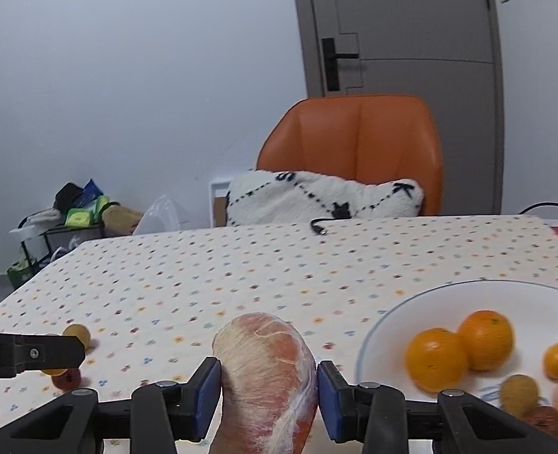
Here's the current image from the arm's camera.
Prompt: Determine whether the door at (395,19) or the white plate at (411,305) is closer to the camera.
Response: The white plate

Prompt: Estimate the real-world distance between pixel (364,34) and the door at (395,19). Give it in inches.
Response: 6.1in

Prompt: i need the depth for the peeled pomelo segment at (268,394)
Give it in inches.
Response: 4.7in

Prompt: In this image, is pixel (364,34) over 100in away from the camera? Reply YES or NO.
Response: NO

Prompt: Which sits further from the lens, pixel (459,452) or pixel (354,76)?
Response: Pixel (354,76)

